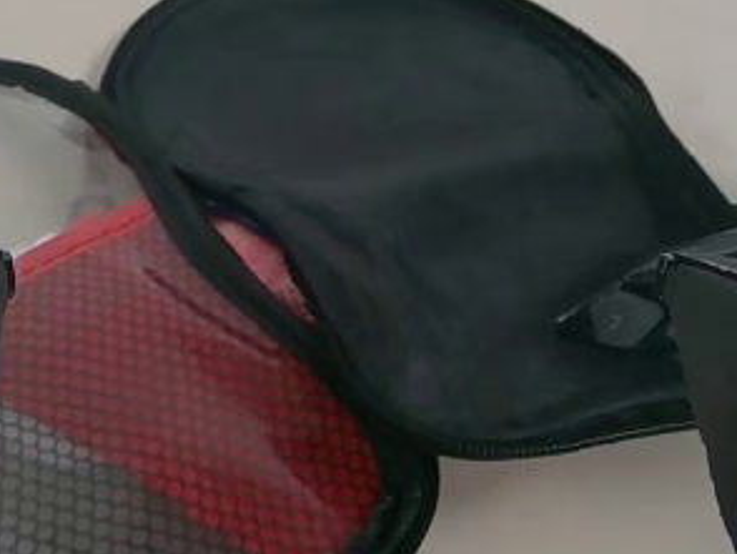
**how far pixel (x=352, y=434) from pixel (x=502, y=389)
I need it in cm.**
Close to 4.3cm.

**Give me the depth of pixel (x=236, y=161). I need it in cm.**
Close to 32.5cm.

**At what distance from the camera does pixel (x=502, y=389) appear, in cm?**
Its depth is about 26.7cm.

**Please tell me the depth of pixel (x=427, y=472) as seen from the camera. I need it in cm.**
It's about 25.3cm away.

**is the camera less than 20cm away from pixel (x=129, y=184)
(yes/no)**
no

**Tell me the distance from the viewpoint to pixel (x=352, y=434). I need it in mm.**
Around 251mm.

